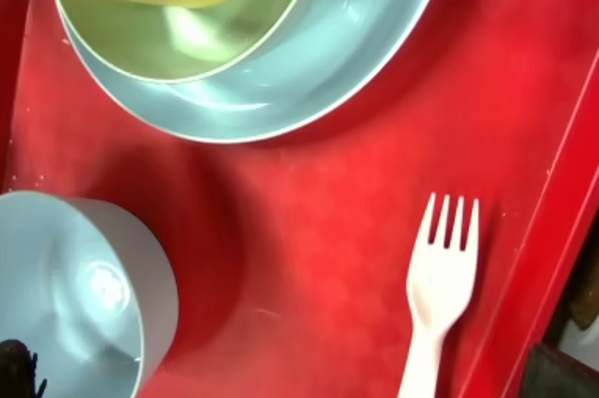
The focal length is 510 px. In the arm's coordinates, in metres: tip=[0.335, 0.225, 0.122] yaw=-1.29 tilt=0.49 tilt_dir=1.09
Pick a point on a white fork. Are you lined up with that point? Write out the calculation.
White fork: pixel (442, 265)
Where the gripper would land: (386, 235)
Error right in the picture ~ 0.023 m
Error up in the picture ~ -0.010 m
Picture right, in the arm's axes = (cos(yaw), sin(yaw)) = (cos(-1.29), sin(-1.29)) = (0.277, -0.961)
Picture up, in the arm's axes = (-sin(yaw), cos(yaw)) = (0.961, 0.277)
Move = error right * picture right + error up * picture up = 0.023 * (0.277, -0.961) + (-0.010) * (0.961, 0.277) = (-0.003, -0.025) m
Target = tip + move = (0.335, 0.225) + (-0.003, -0.025) = (0.332, 0.200) m
Length of the move = sqrt((-0.003)**2 + (-0.025)**2) = 0.025 m
Lined up (within 0.02 m)? 0.025 >= 0.02, so no
